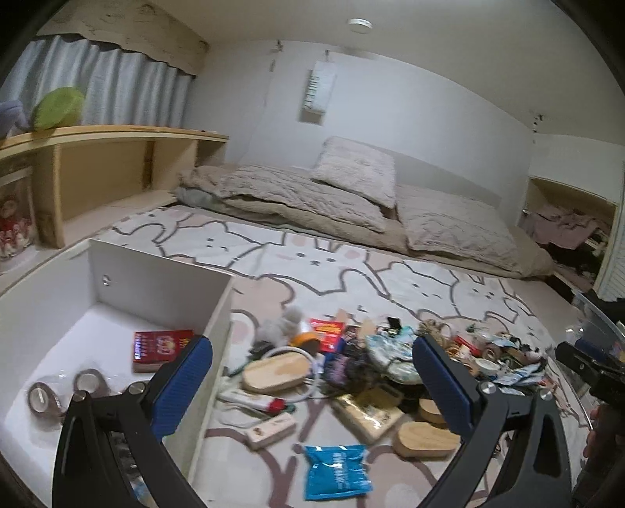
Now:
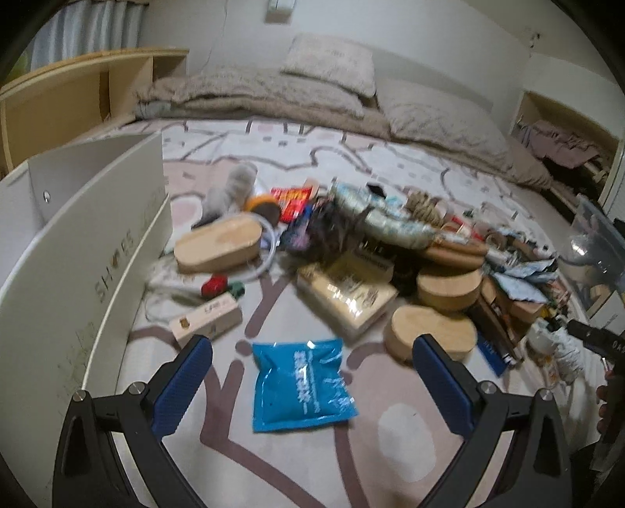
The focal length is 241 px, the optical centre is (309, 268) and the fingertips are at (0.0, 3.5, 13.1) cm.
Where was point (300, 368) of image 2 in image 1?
[337, 463]
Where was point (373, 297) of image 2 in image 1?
[387, 417]
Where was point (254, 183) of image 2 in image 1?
[301, 321]
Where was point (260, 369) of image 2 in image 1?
[310, 463]
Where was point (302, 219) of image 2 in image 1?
[337, 354]
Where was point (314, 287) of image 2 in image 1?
[347, 410]
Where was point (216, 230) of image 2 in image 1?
[275, 363]
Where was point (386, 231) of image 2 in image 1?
[400, 377]
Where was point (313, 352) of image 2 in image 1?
[345, 453]
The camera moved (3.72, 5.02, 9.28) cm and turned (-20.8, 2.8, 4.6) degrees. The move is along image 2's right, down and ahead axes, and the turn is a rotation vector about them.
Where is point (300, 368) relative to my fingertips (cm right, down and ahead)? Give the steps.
Match in image 1: (337, 463)
Lens distortion: too large to triangulate
Depth ≈ 15.1 cm
Right of the camera ≈ -0.6 cm
Down from the camera ≈ 6.7 cm
Offset = (right, down, depth) - fingertips = (-0.6, 6.7, 15.1) - (0.0, 3.5, 13.1) = (-0.6, 3.2, 2.0) cm
Between the fingers? no
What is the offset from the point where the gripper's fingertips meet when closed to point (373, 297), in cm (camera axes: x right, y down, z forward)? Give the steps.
Match in image 1: (387, 417)
Lens distortion: too large to triangulate
Depth ≈ 18.9 cm
Right of the camera = (x - centre x) × depth / focal length = (373 - 309) × 18.9 / 241 = 5.0 cm
Down from the camera = (y - centre y) × depth / focal length = (297 - 268) × 18.9 / 241 = 2.3 cm
Offset = (right, down, depth) - fingertips = (5.0, 2.3, 18.9) - (0.0, 3.5, 13.1) = (5.0, -1.2, 5.8) cm
Between the fingers? no
